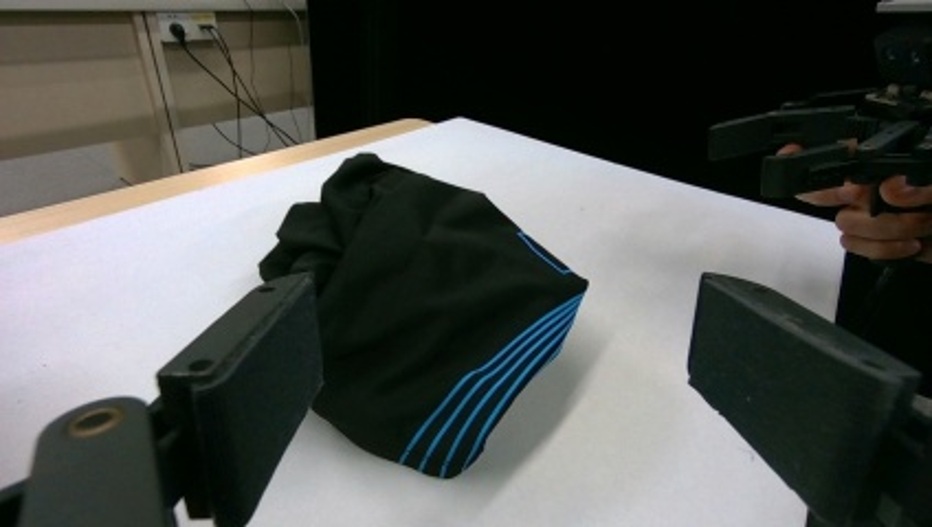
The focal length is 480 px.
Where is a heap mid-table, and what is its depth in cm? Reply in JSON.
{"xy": [440, 319], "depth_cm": 22.4}
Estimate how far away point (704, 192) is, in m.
0.548
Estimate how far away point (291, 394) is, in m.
0.080
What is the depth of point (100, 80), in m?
1.361
